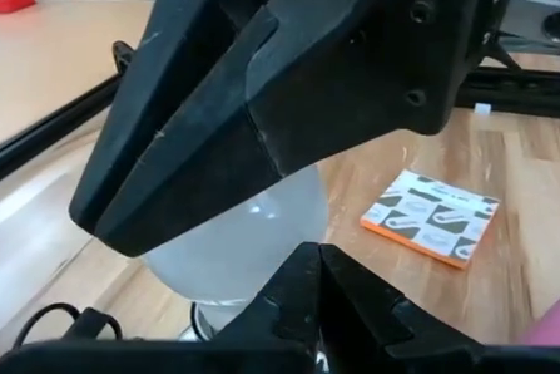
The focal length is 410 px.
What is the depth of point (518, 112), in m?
0.410
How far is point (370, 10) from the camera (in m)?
0.075
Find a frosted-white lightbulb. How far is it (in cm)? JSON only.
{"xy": [238, 245], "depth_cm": 11.0}
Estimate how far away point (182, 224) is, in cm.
9.4
